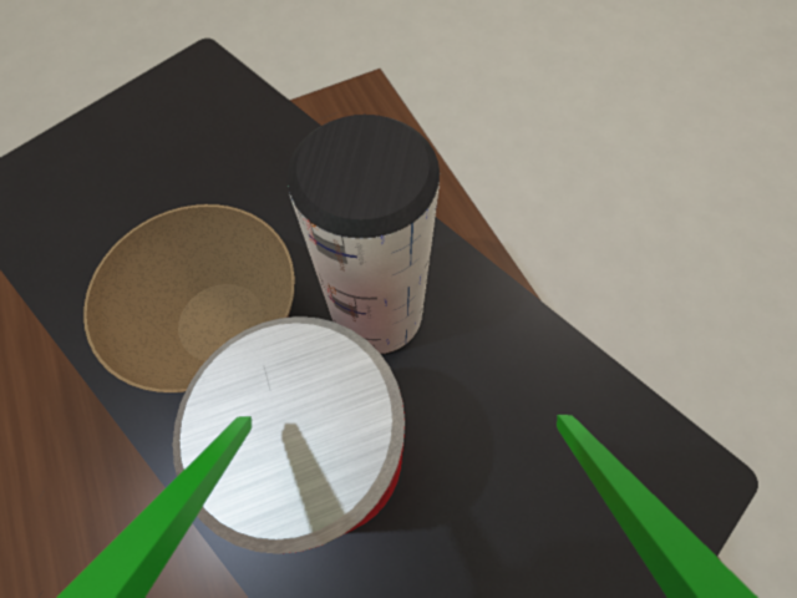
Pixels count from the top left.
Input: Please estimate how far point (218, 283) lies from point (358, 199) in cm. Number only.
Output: 16.4
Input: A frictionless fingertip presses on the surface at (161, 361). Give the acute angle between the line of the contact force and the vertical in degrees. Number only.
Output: 54
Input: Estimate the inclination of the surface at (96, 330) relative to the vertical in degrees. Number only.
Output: 16
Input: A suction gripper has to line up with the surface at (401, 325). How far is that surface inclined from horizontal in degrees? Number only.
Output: 90
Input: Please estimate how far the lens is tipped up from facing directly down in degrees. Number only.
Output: 24
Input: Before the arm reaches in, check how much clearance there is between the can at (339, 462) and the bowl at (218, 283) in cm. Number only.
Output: 1.3
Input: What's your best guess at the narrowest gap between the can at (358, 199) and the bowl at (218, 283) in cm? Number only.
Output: 1.4
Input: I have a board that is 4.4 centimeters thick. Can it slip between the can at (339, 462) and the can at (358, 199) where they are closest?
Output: no
